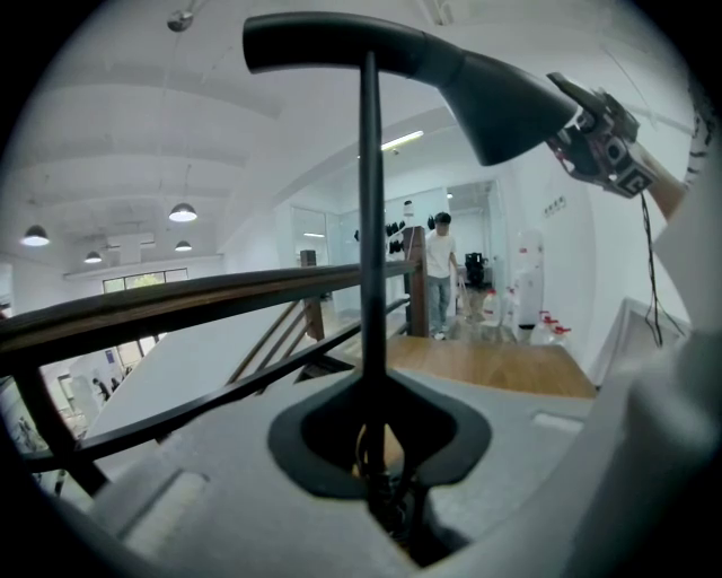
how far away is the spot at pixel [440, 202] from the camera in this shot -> The camera is 303 cm from the spot at pixel [440, 202].
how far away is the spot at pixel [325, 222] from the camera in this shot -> The camera is 386 cm from the spot at pixel [325, 222].
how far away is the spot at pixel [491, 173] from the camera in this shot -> The camera is 237 cm from the spot at pixel [491, 173].
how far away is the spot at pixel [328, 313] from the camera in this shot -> The camera is 390 cm from the spot at pixel [328, 313].
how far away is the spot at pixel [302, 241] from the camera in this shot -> The camera is 361 cm from the spot at pixel [302, 241].
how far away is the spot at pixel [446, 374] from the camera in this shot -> The camera is 40 cm from the spot at pixel [446, 374].
